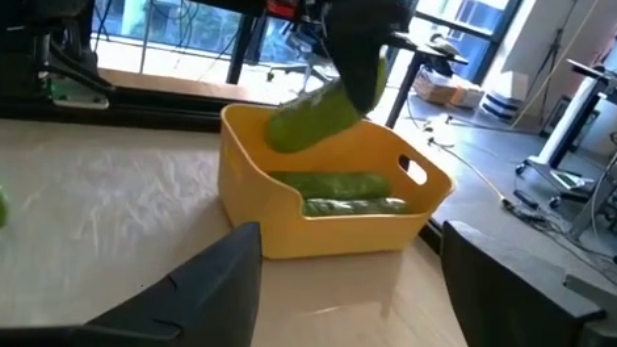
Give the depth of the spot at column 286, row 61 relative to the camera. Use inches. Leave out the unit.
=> 146.0
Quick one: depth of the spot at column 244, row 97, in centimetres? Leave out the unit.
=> 65.2
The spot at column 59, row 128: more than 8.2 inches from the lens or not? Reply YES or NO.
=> YES
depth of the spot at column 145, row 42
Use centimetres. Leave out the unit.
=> 309.0
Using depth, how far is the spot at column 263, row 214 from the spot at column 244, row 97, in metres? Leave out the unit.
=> 0.364
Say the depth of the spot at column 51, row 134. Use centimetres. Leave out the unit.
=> 41.7
